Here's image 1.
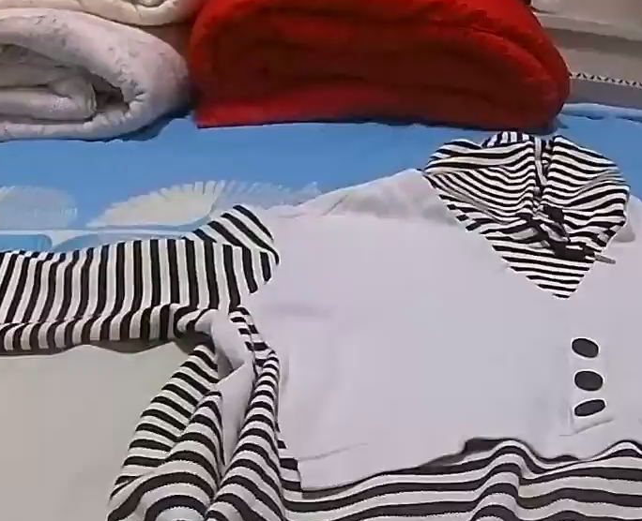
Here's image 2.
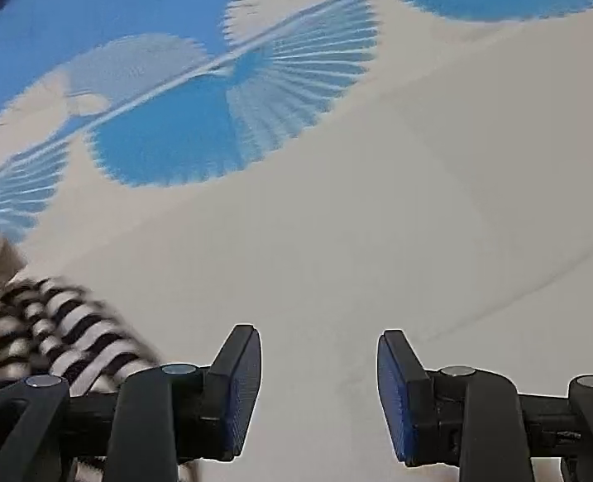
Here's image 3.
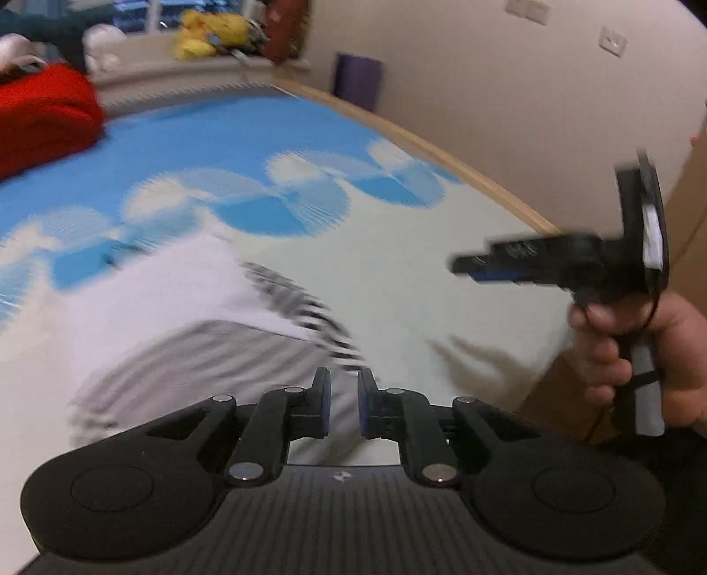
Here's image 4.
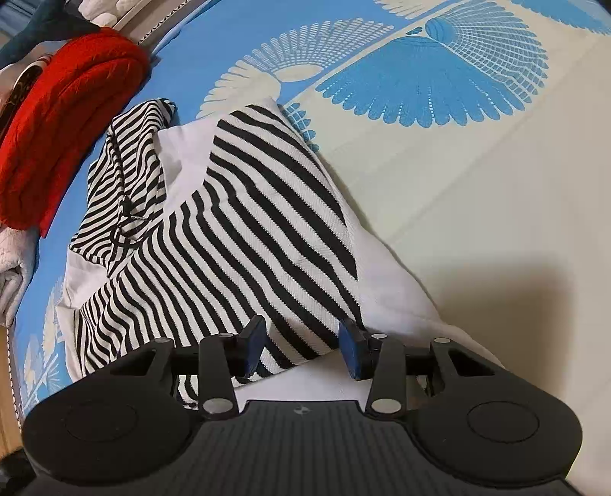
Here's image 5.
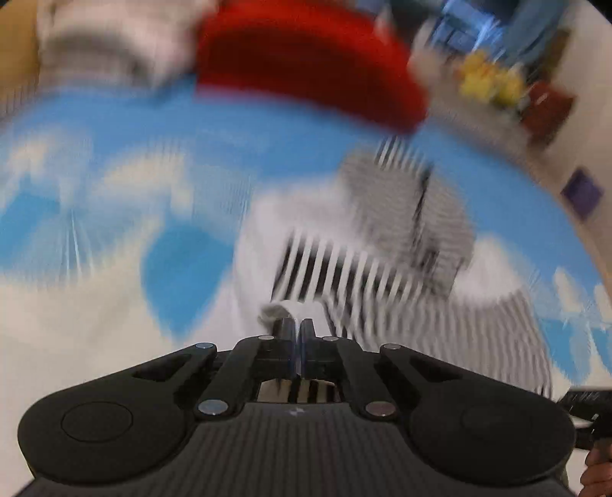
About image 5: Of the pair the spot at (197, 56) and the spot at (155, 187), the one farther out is the spot at (197, 56).
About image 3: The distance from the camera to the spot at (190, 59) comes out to 97.4 centimetres.
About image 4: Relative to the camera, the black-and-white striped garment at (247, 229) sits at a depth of 20.3 centimetres.
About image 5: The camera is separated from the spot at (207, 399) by 6.2 centimetres.
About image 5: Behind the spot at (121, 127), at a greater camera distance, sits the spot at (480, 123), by 56.0 centimetres.
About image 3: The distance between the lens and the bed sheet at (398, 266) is 47.2 centimetres.
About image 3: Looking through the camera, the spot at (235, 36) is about 105.0 centimetres away.
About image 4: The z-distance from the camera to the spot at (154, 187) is 27.9 centimetres.
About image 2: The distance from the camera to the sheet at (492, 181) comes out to 35.4 centimetres.
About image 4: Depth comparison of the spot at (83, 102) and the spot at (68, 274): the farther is the spot at (83, 102).
